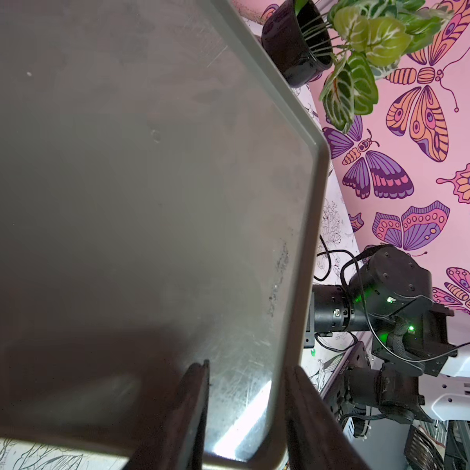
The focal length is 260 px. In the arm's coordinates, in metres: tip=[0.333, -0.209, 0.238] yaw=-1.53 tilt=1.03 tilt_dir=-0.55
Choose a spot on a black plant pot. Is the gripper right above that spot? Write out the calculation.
Black plant pot: pixel (287, 47)
Where the gripper would land: (213, 371)
Offset right in the image ≈ 0.127 m
Offset up in the image ≈ 0.323 m
Image right, in the arm's axes = (cos(yaw), sin(yaw)) = (cos(-1.53), sin(-1.53)) = (0.041, -0.999)
Image up, in the arm's axes = (-sin(yaw), cos(yaw)) = (0.999, 0.041)
Move = offset right × image right + offset up × image up = 0.127 × (0.041, -0.999) + 0.323 × (0.999, 0.041) = (0.328, -0.114) m
Target = tip + move = (0.333, -0.209) + (0.328, -0.114) = (0.661, -0.323) m
Length of the move = √(0.328² + (-0.114)²) = 0.347 m
Lined up (within 0.02 m)? 0.347 ≥ 0.02, so no
